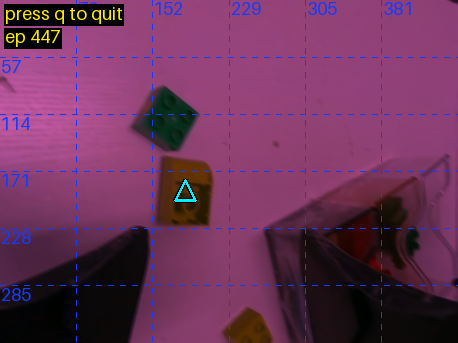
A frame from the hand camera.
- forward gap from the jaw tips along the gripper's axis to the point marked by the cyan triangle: 7.4 centimetres
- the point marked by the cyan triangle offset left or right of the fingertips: 2.9 centimetres left
